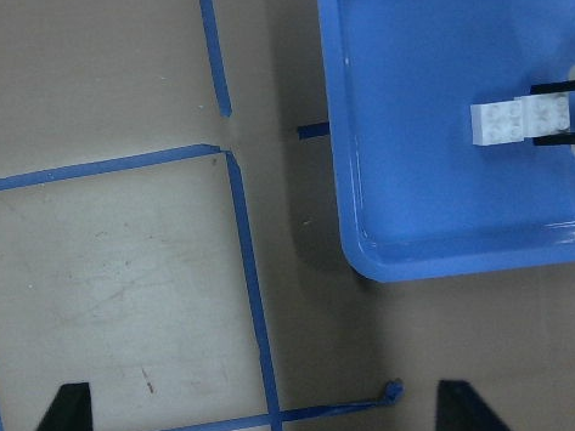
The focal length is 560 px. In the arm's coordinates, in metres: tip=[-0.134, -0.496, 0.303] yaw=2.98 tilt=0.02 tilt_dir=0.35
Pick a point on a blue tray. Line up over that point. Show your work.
Blue tray: at (447, 16)
Going straight down, the gripper lands at: (243, 211)
Error right in the picture ≈ 0.164 m
Error up in the picture ≈ 0.157 m
Picture right, in the arm's axes = (cos(yaw), sin(yaw)) = (cos(2.98), sin(2.98)) = (-0.987, 0.161)
Picture up, in the arm's axes = (-sin(yaw), cos(yaw)) = (-0.161, -0.987)
Move = error right * picture right + error up * picture up = 0.164 * (-0.987, 0.161) + 0.157 * (-0.161, -0.987) = (-0.187, -0.129) m
Target = tip + move = (-0.134, -0.496) + (-0.187, -0.129) = (-0.321, -0.625) m
Length of the move = sqrt((-0.187)^2 + (-0.129)^2) = 0.227 m
Lined up before the move (within 0.02 m)? 0.227 >= 0.02, so no
